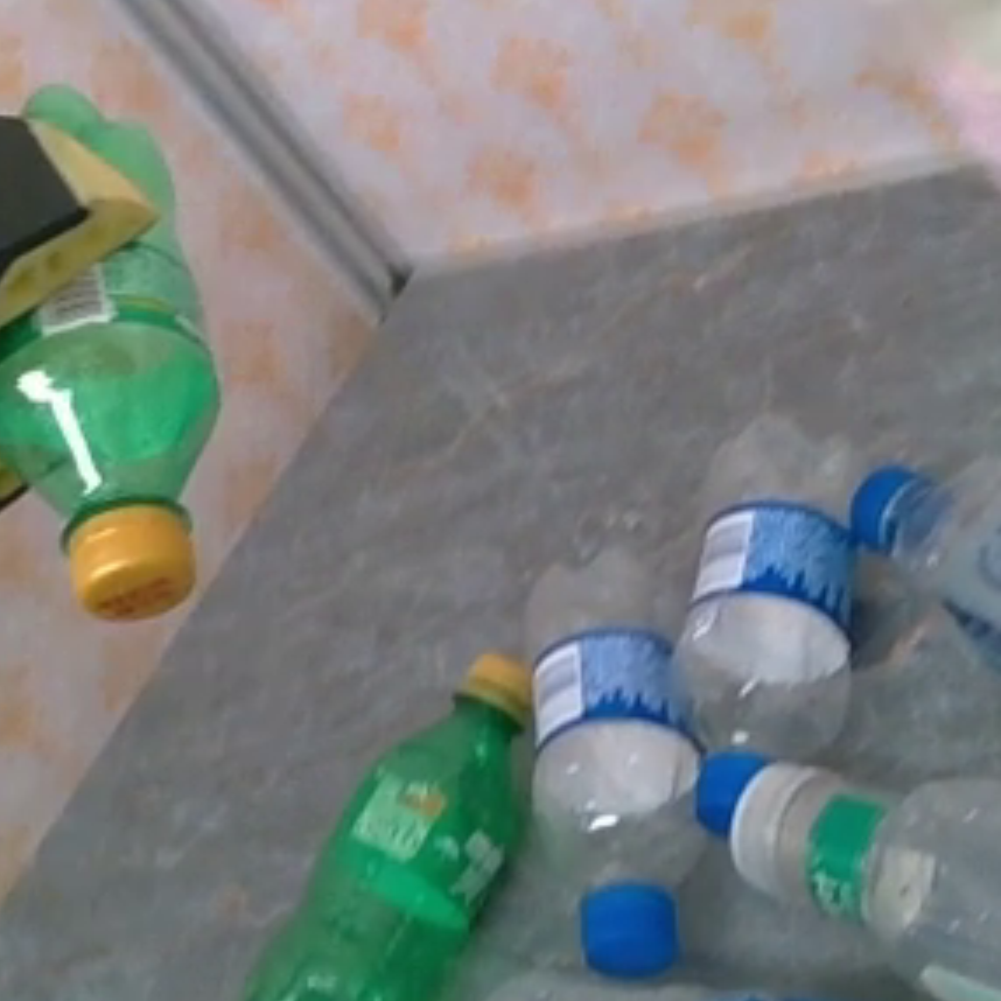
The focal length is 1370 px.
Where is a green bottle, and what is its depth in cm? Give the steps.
Position in the image: (351, 981)
Endpoints: (342, 822), (481, 903)
Size in the image = √((481 − 342)² + (903 − 822)²) = 161 px
True size ≈ 5.8 cm
Depth = focal length × true size / size in the image = 1370 × 5.8 / 161 = 49.4 cm
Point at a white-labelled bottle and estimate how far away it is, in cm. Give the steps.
Position in the image: (761, 649)
Endpoints: (693, 584), (850, 590)
Size in the image = √((850 − 693)² + (590 − 584)²) = 157 px
True size ≈ 5.4 cm
Depth = focal length × true size / size in the image = 1370 × 5.4 / 157 = 47.1 cm
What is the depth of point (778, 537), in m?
0.481
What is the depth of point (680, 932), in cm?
45.6
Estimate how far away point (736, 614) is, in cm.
46.5
